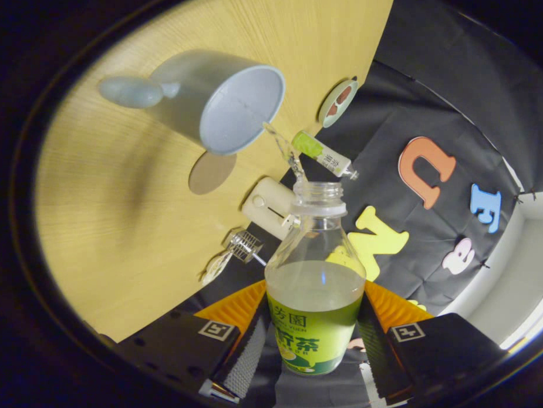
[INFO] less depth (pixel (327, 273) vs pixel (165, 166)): Pixel (327, 273)
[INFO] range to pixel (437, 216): 64 cm
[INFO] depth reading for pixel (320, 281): 9 cm
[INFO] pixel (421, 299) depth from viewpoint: 70 cm
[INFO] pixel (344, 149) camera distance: 69 cm
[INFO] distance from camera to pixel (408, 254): 70 cm
